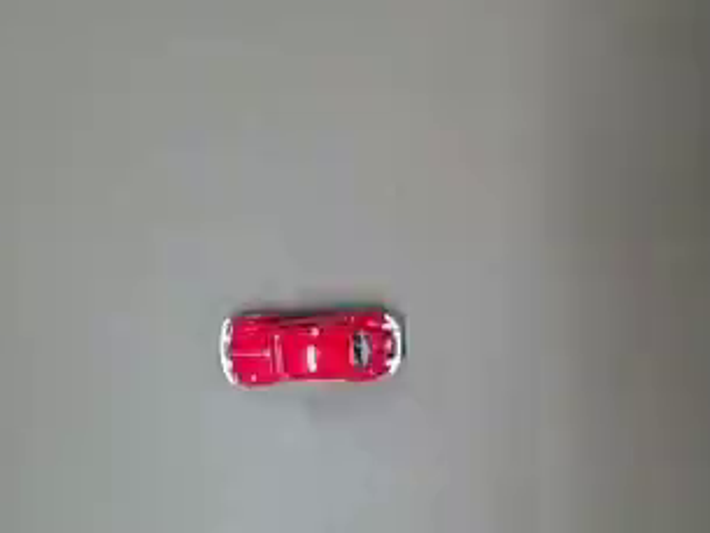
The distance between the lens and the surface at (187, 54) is 61 centimetres.
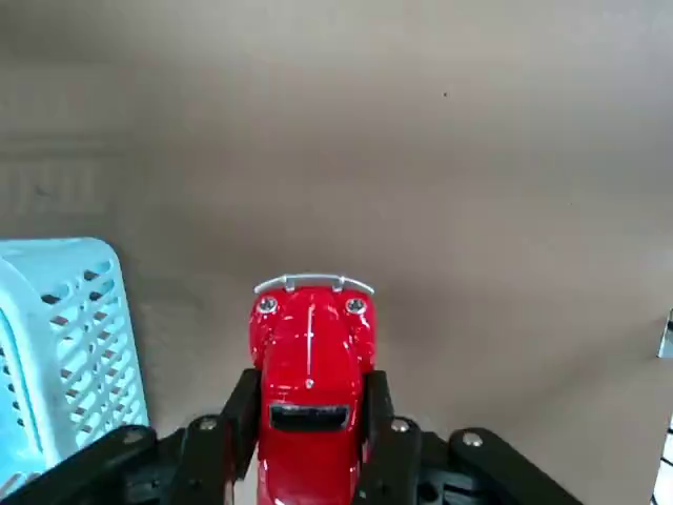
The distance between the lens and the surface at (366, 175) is 40 centimetres.
